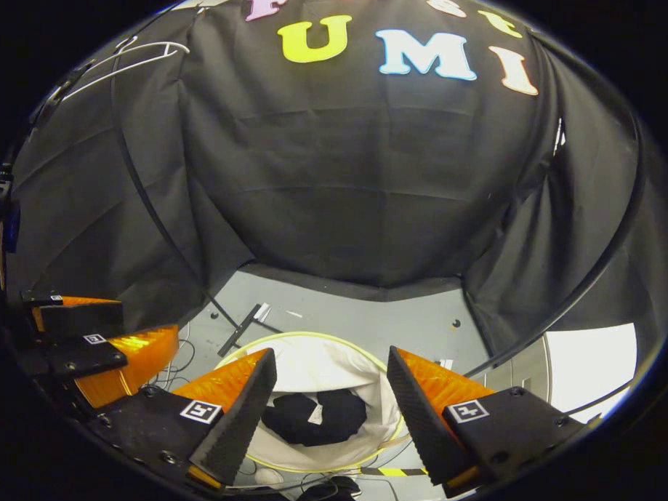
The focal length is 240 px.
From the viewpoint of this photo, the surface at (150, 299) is 798 mm away.
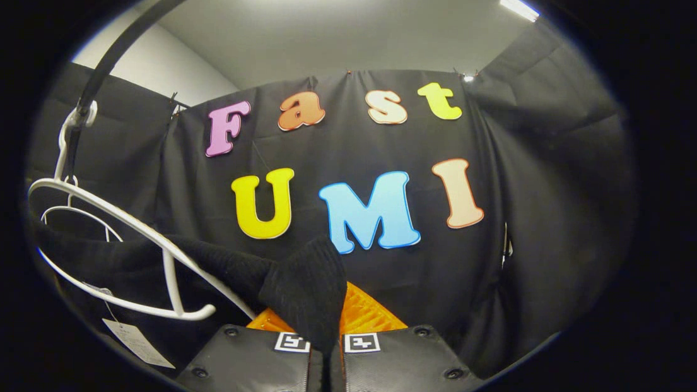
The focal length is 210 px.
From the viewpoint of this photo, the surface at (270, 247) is 698 mm away.
